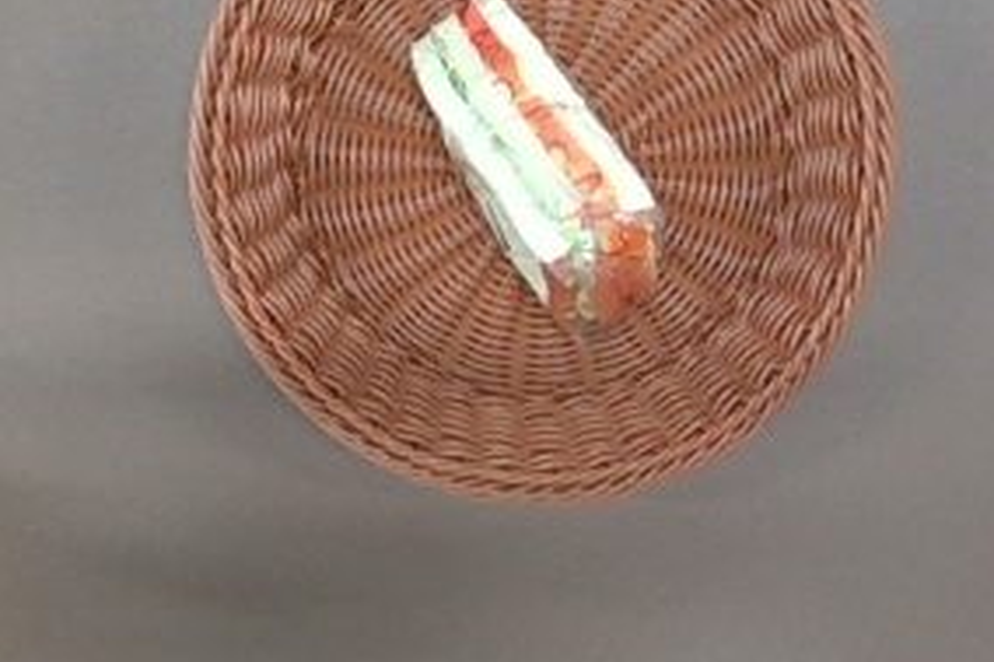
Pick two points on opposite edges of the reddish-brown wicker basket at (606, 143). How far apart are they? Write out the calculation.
Physical size ≈ 29.0 cm
Edges: (194, 143), (894, 143)
Size in pixels = 894 - 194 = 700 px
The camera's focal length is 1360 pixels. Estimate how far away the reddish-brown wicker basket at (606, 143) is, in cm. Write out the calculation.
Distance from the camera = focal length · physical size / size in pixels = 1360 · 29.0 / 700 = 56.3 cm
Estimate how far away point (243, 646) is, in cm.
67.8
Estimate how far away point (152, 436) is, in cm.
65.1
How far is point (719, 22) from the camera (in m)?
0.591
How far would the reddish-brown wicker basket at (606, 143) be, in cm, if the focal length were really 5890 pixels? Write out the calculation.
Distance from the camera = focal length · physical size / size in pixels = 5890 · 29.0 / 700 = 244.0 cm
